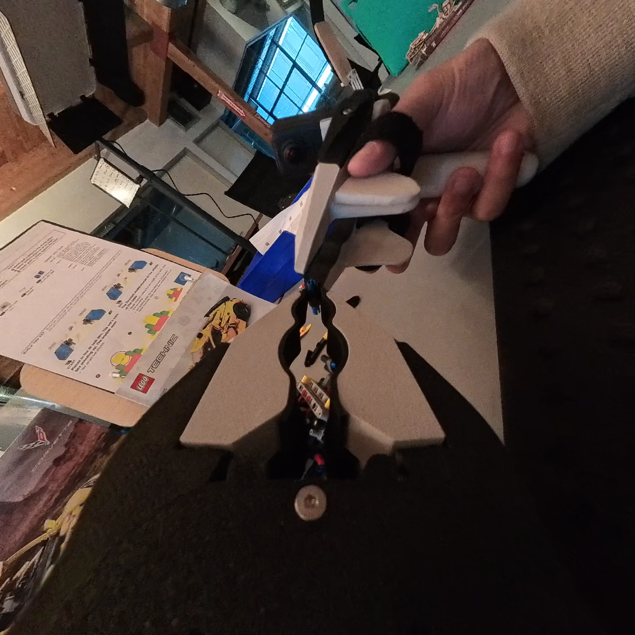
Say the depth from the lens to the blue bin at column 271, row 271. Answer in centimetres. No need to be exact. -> 61 centimetres.
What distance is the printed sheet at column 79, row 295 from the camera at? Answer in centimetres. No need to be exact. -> 52 centimetres.
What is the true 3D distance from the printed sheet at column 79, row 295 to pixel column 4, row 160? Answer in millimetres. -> 4413 millimetres.
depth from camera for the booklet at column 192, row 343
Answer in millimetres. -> 481 millimetres.
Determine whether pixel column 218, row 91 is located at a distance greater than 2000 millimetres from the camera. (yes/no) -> Yes.
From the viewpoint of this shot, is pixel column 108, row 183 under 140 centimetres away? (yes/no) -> No.
